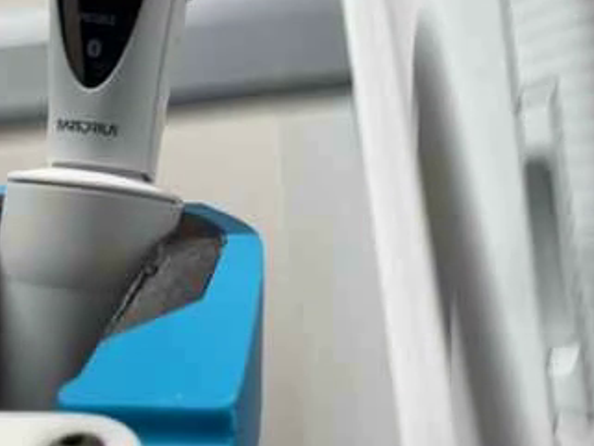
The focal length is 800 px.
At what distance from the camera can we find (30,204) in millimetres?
117

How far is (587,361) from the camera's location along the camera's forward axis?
258mm

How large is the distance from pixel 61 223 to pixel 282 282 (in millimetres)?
855

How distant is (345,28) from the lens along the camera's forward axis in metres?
0.319

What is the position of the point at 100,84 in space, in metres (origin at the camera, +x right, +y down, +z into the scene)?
(-0.029, -0.021, 0.120)

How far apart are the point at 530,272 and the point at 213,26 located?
0.513ft

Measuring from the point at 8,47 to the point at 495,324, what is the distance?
0.222 m

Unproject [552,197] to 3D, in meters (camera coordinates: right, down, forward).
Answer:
(0.085, -0.009, 0.265)

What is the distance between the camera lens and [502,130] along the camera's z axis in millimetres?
290

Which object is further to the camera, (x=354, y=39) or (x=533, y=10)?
(x=354, y=39)

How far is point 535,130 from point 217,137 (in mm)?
722

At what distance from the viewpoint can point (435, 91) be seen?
33.9 centimetres

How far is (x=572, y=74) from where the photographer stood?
24.9 cm

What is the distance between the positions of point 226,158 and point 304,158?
17.03 inches

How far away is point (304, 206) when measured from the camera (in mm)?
554

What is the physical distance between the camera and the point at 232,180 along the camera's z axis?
969mm

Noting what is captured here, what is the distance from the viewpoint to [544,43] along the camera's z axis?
259 millimetres

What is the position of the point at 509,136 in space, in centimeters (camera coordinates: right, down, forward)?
(7.6, -3.1, 28.5)

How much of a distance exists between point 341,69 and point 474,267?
9.5 centimetres
